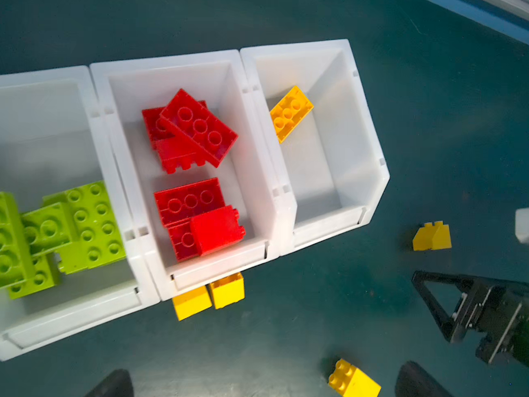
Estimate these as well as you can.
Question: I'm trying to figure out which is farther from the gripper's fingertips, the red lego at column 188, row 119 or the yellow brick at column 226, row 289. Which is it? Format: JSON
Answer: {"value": "red lego"}

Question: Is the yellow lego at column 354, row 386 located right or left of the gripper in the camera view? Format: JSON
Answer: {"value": "right"}

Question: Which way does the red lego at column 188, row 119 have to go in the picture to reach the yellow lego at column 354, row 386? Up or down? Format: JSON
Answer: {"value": "down"}

